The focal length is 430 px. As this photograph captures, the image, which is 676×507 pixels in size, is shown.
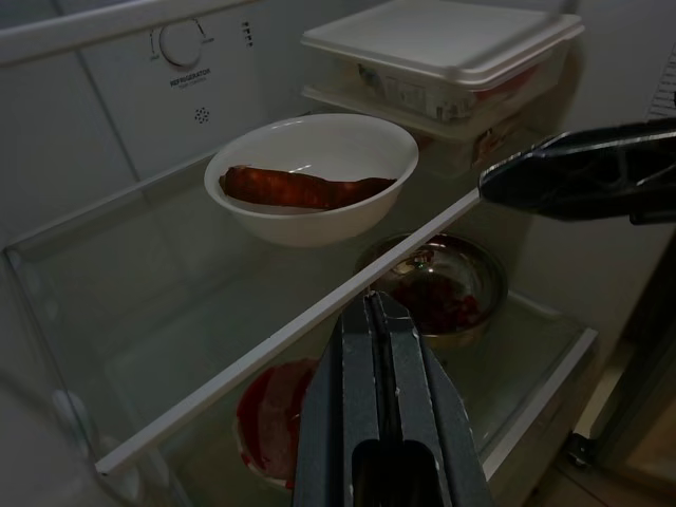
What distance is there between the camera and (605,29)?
0.317m

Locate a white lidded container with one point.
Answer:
(443, 47)

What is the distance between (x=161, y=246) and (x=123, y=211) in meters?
0.052

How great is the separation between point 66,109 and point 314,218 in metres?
0.223

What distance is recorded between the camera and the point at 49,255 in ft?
1.146

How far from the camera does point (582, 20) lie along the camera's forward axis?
12.75 inches

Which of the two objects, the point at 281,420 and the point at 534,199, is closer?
the point at 534,199

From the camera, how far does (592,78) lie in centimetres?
33.9

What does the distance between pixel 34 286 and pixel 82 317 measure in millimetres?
68

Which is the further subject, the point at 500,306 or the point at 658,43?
the point at 500,306

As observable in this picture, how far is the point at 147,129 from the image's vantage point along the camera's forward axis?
36.6 cm

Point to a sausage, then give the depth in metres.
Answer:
[312, 190], 0.291 metres

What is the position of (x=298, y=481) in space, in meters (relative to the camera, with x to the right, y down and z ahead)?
(-0.007, 0.034, 0.063)

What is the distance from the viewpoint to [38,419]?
0.574 ft

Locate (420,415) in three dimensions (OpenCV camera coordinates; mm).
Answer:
(12, 27, 70)

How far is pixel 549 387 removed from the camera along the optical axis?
16.20 inches

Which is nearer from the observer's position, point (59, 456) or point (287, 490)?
point (59, 456)

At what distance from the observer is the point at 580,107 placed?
0.353m

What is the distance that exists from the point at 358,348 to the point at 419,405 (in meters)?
0.016
